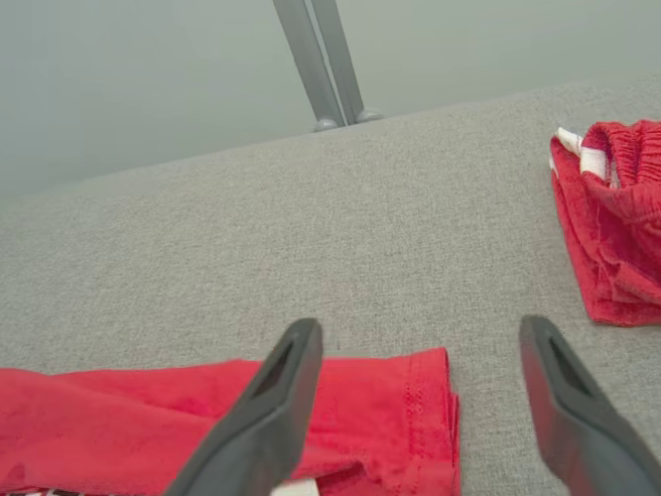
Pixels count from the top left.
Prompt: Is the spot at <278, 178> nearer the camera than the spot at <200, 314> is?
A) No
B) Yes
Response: A

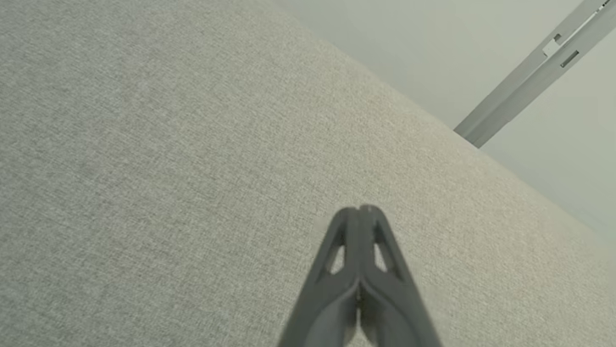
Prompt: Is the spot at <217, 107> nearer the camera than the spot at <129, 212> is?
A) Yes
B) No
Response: B

